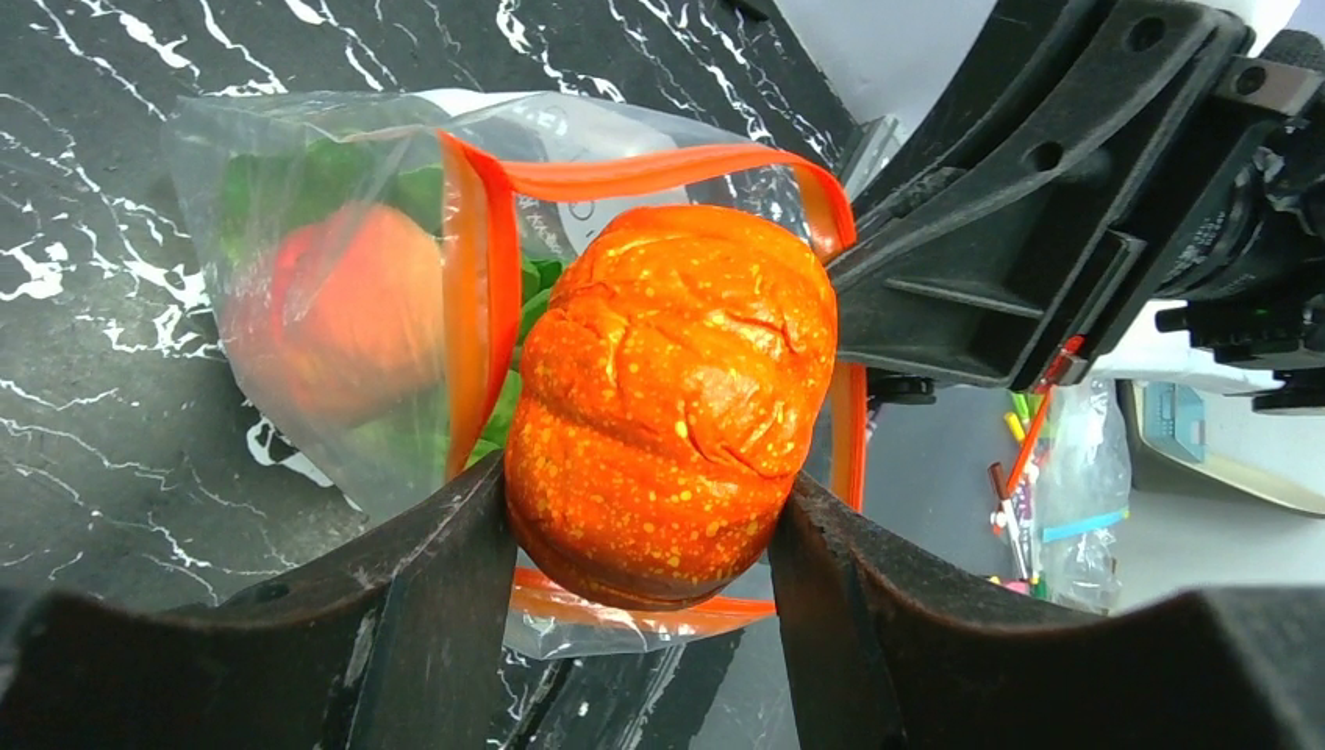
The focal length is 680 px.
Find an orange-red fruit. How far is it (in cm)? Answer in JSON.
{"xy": [683, 339], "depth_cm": 10.8}
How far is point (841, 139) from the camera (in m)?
0.629
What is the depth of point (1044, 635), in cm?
4.3
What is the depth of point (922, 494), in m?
0.667
